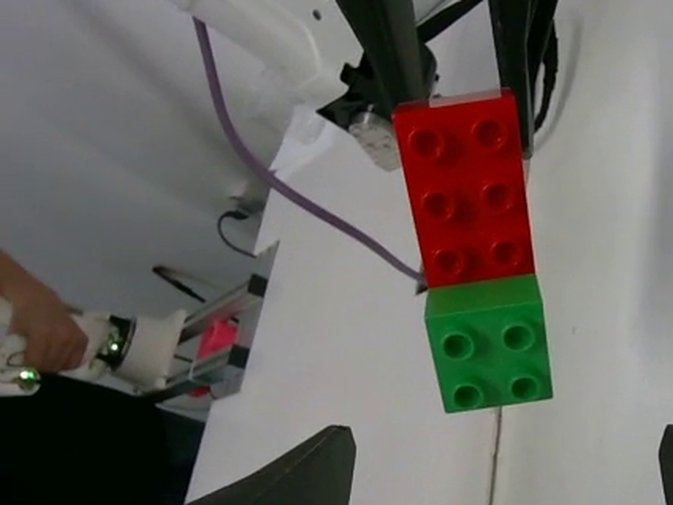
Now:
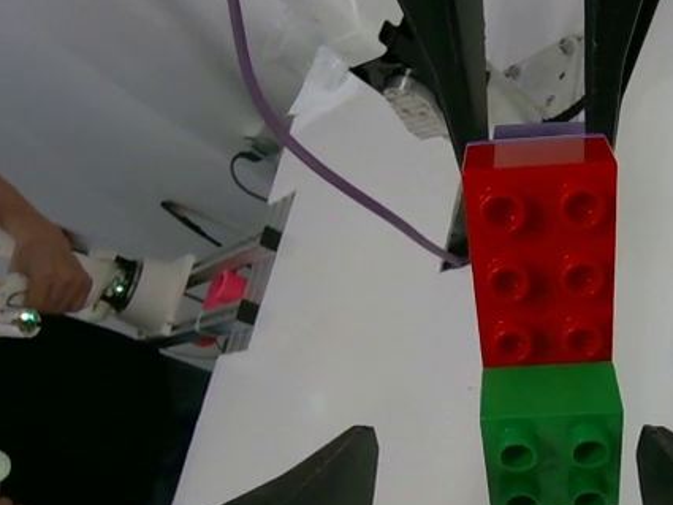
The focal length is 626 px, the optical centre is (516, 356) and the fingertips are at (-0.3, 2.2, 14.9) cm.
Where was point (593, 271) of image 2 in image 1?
[506, 189]
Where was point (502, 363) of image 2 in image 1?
[443, 281]
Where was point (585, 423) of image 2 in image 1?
[511, 314]
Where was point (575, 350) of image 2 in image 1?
[501, 262]
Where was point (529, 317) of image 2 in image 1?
[459, 235]
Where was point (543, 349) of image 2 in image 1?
[475, 264]
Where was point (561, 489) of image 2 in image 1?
[499, 378]
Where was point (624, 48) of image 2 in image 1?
[525, 25]
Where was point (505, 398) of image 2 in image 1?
[446, 307]
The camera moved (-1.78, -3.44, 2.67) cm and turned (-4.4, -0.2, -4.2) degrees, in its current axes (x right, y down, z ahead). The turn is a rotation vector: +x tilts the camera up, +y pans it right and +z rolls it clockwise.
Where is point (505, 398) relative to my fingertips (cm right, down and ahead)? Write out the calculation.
Match in image 1: (446, 307)
Lens distortion: small
Corrected for the turn = (446, 307) rotated by (4.4, 0.2, 4.2) degrees = (453, 253)
Disparity in y = 253 - 398 = -145 px
Pixels from centre = 253 - 356 = -103 px
Depth = (focal length * move down - pixels from centre * move ahead) / disparity = (626 * (-3.44) - (-103) * 2.67) / (-145) = (-2153.44 - (-275.01)) / (-145) = -1878.43 / (-145) = 13.0 cm
Right of the camera = (x - centre x) * depth / focal length = (505 - 516) * 13.0 / 626 = -0.2 cm
Down from the camera = (y - centre y) * depth / focal length = (398 - 356) * 13.0 / 626 = 0.9 cm
Offset = (right, down, depth) - fingertips = (-0.2, 0.9, 13.0) - (-0.3, 2.2, 14.9) = (0.1, -1.3, -1.9) cm
Between the fingers? no
